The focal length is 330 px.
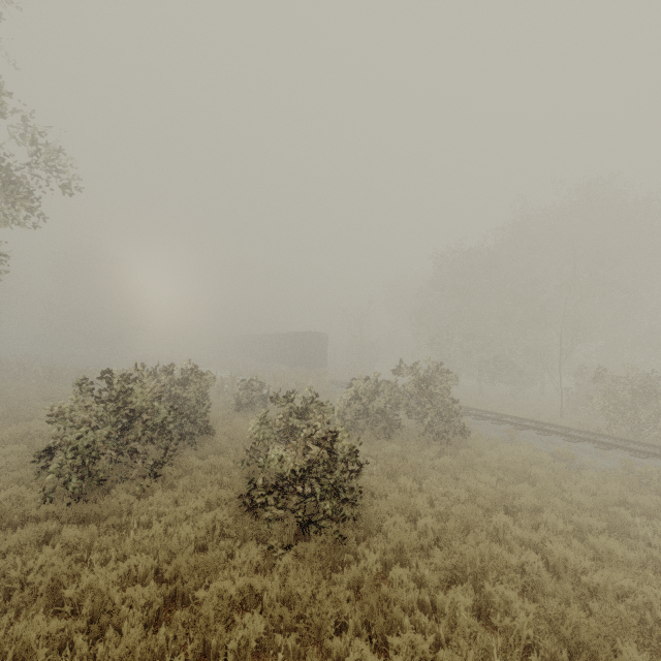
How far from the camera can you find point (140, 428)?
814 cm

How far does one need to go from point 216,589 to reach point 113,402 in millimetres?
6047

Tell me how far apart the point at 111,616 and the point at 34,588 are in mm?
1640

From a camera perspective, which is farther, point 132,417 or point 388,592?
point 132,417

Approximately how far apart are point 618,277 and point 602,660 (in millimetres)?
31337

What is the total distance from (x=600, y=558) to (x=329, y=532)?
16.7 feet

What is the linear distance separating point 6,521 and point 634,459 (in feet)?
56.2

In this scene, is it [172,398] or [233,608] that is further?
[172,398]

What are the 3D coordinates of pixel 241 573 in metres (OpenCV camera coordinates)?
(-1.44, 3.93, 5.34)

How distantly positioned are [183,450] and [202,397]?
193cm

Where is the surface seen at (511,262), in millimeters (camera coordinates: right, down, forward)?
(14542, -5427, 26516)

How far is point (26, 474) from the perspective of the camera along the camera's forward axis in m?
8.16

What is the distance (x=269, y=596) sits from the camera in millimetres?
4695

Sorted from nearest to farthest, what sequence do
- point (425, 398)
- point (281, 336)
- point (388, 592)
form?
point (388, 592) < point (425, 398) < point (281, 336)

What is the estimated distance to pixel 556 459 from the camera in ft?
39.1

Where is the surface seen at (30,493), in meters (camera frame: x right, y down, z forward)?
(-6.78, 3.67, 7.46)

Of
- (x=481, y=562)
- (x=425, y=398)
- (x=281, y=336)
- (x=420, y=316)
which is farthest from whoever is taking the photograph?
(x=281, y=336)

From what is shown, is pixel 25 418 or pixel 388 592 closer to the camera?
pixel 388 592

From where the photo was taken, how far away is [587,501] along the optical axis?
26.3ft

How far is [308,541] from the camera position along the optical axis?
6.66 meters

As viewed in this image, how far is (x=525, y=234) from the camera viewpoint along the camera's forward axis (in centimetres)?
2683

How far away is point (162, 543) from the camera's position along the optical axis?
19.2 ft

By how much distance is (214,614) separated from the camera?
429cm
